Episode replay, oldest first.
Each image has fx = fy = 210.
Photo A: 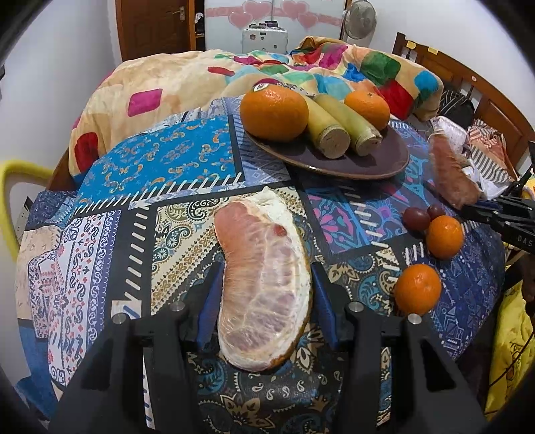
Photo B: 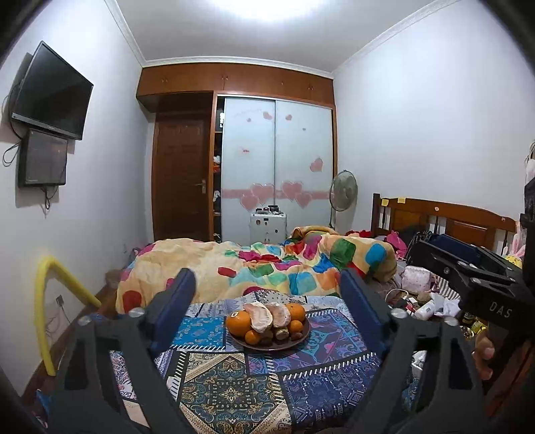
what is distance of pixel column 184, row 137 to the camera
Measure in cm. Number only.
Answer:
259.9
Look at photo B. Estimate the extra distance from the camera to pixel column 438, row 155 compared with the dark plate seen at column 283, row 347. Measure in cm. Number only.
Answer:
67.7
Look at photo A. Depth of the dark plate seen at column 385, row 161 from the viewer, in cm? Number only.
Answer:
19.1
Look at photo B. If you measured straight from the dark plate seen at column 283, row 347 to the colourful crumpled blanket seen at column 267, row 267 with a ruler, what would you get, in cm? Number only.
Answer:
60.7
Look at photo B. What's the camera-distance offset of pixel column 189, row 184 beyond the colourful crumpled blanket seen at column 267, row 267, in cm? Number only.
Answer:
173.6
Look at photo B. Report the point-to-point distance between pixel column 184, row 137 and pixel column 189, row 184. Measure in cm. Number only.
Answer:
68.6
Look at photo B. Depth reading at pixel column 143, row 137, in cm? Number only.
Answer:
232.1
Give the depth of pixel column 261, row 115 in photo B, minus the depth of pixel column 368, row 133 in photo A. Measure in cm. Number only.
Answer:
206.7
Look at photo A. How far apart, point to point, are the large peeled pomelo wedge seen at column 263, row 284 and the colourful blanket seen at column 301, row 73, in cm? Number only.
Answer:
59.5
